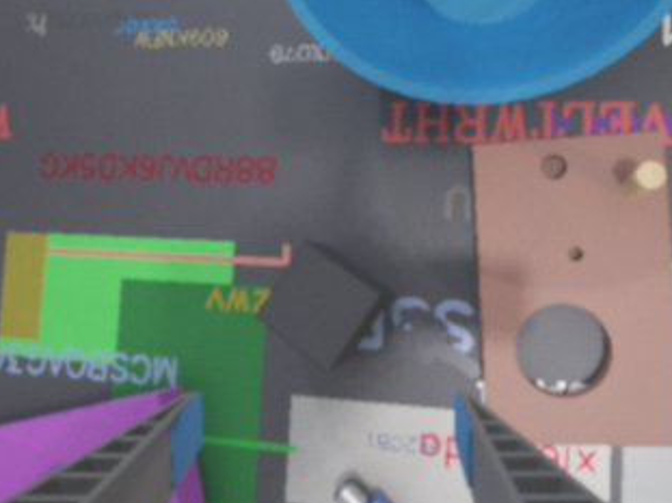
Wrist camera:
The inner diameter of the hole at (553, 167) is 0.4 in.
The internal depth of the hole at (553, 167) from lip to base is 0.4 in.
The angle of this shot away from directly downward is 14 degrees.
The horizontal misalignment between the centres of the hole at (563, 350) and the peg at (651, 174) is 2.8 in.
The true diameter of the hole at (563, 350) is 1.5 in.
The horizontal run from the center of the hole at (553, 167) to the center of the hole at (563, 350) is 3.0 in.
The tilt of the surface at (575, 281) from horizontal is 0 degrees.
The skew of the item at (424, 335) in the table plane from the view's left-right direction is 32 degrees.
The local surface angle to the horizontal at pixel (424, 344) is 0 degrees.
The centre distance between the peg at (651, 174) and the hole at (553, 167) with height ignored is 1.3 in.
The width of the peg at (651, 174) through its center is 0.4 in.
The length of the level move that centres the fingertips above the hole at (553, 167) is 3.9 in.
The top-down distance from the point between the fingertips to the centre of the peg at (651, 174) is 4.5 in.
